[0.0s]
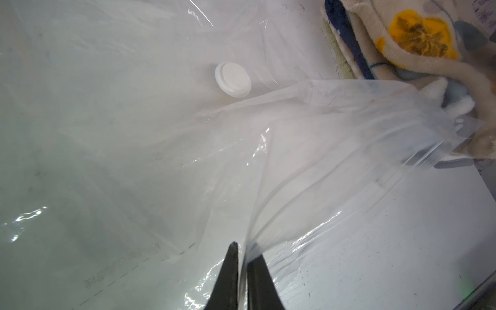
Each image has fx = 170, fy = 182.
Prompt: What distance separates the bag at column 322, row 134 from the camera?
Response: approximately 29.6 centimetres

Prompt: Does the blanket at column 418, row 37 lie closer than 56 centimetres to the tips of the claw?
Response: yes

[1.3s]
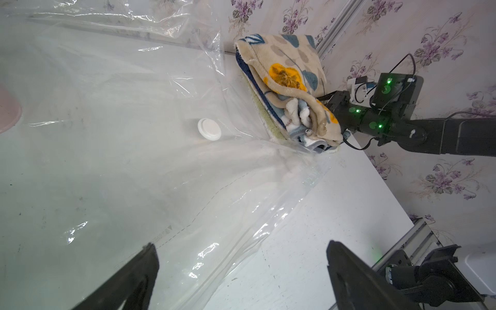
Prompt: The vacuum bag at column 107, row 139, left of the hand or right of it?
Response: left

